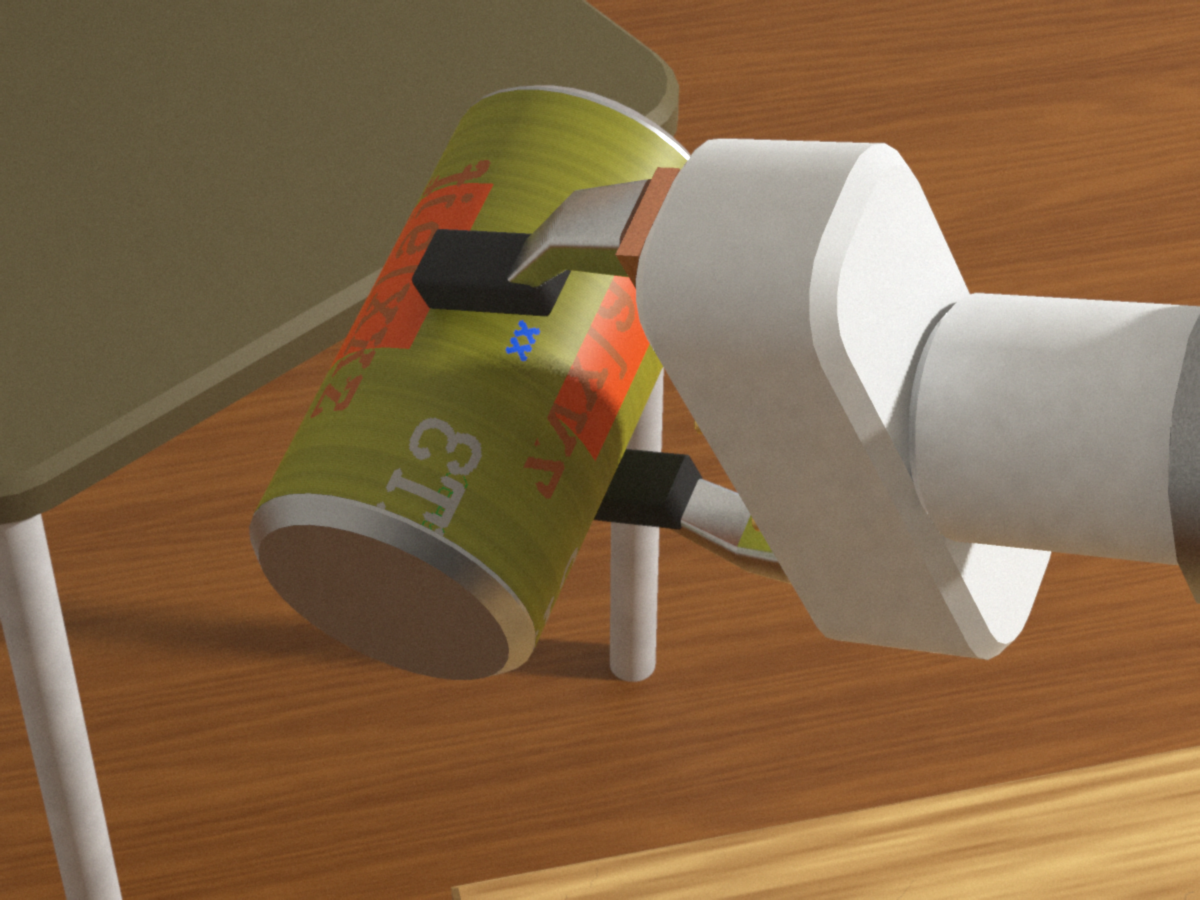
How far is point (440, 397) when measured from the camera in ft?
1.995

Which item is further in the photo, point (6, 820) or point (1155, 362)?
point (6, 820)

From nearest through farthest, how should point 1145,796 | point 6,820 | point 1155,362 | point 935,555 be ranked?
point 1155,362, point 935,555, point 1145,796, point 6,820

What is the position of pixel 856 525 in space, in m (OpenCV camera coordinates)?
(0.052, 0.015, 0.591)

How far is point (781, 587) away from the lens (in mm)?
1842

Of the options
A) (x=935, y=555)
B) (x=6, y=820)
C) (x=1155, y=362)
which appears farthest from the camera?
(x=6, y=820)

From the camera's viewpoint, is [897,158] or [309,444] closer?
[897,158]

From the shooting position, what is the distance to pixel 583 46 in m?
1.485

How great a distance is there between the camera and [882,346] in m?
0.560

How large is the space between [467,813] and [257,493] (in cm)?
28.9

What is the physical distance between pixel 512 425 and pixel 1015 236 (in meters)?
1.489

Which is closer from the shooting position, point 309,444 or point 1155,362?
point 1155,362

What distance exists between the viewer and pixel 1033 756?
5.757ft

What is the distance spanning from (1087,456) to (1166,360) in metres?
0.023

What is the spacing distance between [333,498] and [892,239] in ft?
0.417

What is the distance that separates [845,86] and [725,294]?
1.641m

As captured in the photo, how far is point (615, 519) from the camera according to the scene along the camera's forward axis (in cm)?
66.6

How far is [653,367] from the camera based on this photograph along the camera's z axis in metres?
0.646

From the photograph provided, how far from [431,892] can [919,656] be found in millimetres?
342

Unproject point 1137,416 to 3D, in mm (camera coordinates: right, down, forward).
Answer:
(100, -6, 544)

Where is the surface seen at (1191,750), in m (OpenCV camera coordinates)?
(0.195, 0.099, 0.967)

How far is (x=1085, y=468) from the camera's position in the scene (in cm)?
55.1

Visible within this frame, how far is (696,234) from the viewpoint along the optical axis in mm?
557
